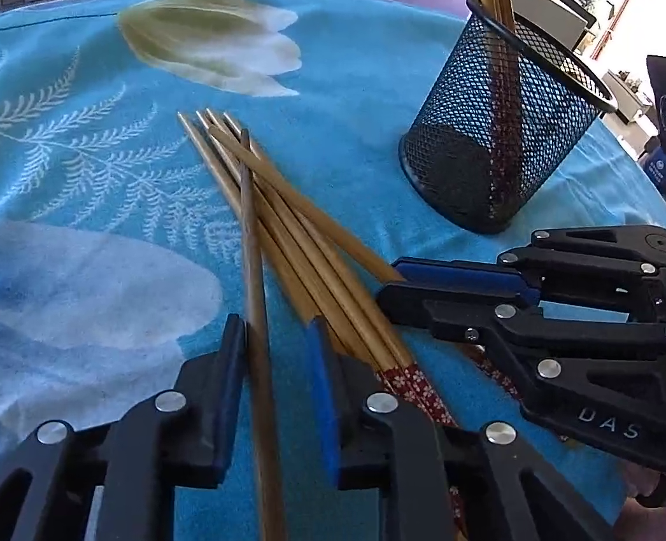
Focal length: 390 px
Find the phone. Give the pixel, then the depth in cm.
not in the image

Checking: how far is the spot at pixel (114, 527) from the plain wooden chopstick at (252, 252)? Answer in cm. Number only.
10.7

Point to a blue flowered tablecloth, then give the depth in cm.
(16, 201), 11.6 centimetres

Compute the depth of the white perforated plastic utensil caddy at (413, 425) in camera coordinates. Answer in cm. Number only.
white perforated plastic utensil caddy not visible

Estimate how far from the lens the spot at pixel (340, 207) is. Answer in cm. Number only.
17.6

